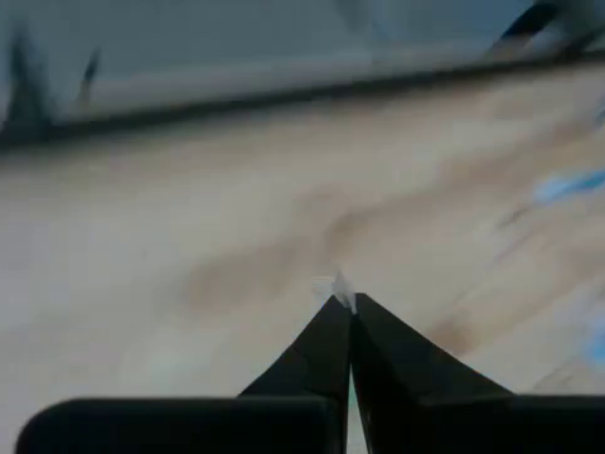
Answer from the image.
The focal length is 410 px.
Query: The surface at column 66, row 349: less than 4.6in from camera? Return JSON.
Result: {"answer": false}
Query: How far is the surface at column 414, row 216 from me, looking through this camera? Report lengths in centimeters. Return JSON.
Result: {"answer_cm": 33.1}
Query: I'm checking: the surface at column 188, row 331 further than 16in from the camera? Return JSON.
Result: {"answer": false}
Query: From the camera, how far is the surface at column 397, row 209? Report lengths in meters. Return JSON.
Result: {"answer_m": 0.329}
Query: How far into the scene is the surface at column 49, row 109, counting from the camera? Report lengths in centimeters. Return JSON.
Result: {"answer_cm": 25.5}
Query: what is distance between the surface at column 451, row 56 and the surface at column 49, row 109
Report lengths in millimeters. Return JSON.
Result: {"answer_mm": 366}
